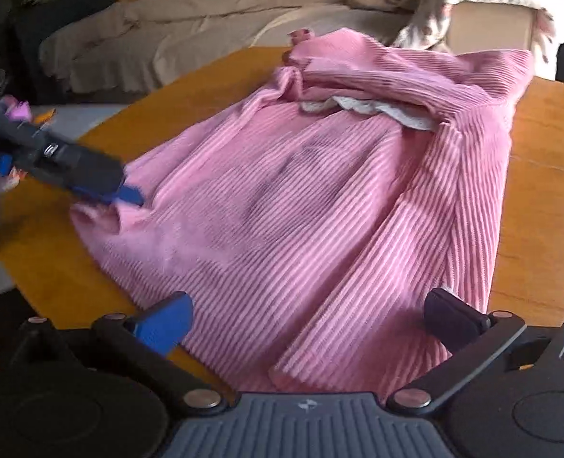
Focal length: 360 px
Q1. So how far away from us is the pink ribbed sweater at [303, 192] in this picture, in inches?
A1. around 9.0 inches

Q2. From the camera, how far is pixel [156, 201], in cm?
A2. around 26.6 centimeters

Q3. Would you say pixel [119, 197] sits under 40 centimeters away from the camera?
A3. yes

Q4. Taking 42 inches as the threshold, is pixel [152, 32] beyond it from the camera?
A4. yes

